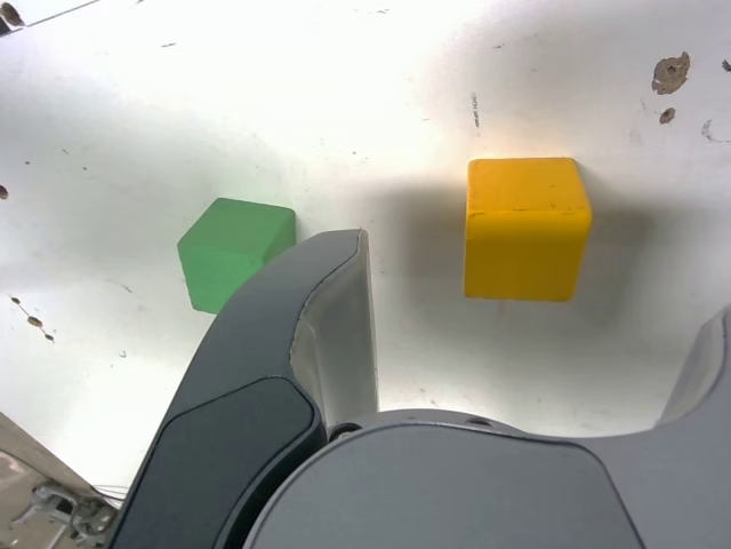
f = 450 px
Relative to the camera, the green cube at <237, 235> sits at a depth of 19.6 centimetres.
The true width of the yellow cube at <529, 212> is 3.9 centimetres.
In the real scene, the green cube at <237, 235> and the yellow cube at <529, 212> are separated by 12.1 centimetres, point to point.
